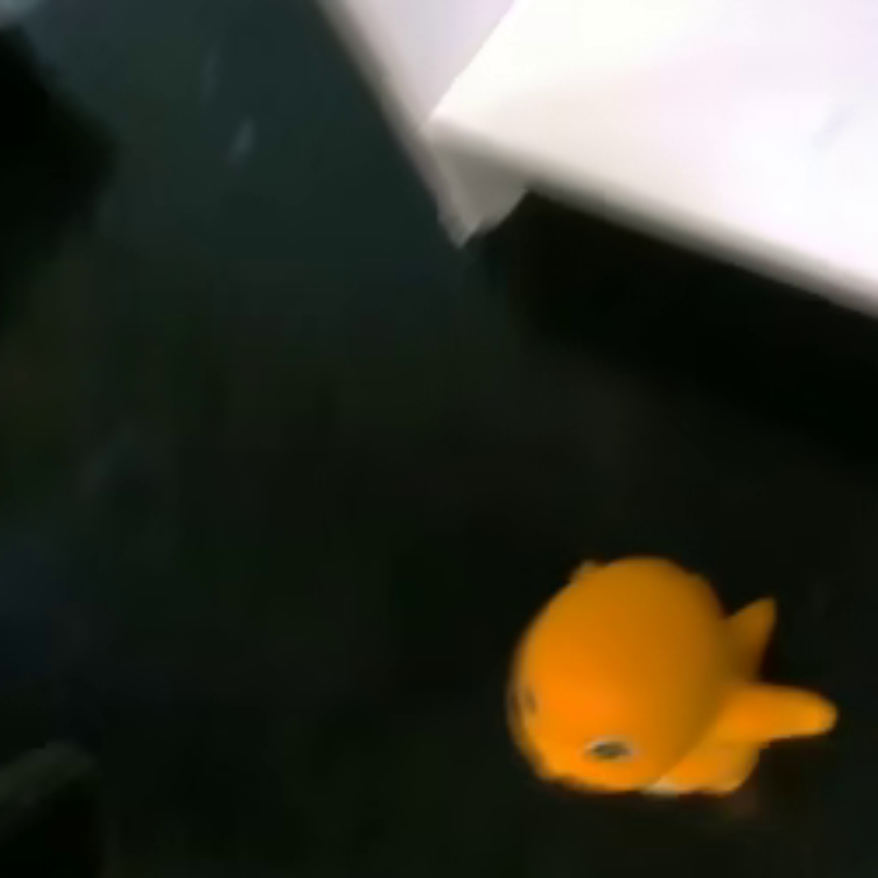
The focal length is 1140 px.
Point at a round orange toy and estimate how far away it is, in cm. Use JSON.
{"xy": [648, 711], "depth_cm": 33.7}
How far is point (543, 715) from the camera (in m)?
0.342
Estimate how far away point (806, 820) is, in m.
0.412
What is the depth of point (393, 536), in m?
0.501
